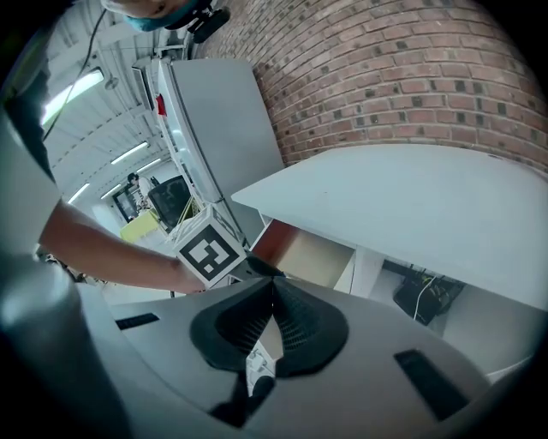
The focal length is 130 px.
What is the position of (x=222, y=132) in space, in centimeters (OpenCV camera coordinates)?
(-27.7, -46.3, 60.1)

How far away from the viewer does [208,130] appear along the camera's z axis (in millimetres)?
554

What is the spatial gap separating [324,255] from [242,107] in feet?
2.89

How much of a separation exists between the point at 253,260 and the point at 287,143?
0.90 metres

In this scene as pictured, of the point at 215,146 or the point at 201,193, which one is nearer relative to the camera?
the point at 215,146

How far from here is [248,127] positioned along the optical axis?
2.250 ft

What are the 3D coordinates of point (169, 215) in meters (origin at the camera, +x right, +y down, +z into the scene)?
(-1.254, -0.030, 1.329)

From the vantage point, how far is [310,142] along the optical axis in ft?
2.39

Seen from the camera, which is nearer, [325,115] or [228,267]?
[228,267]

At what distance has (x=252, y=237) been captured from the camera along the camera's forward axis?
0.87 m

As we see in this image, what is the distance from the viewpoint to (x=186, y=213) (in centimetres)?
139.3

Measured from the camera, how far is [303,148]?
0.79 metres

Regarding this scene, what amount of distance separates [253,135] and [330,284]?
2.780 ft

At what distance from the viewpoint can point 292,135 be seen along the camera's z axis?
0.79 m

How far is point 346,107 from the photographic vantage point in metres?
0.46

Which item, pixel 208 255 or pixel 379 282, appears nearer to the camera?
pixel 208 255

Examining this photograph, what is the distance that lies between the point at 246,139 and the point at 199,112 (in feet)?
0.97

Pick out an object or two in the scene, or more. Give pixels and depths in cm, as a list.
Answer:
- drawer (304,254): 39.5 cm
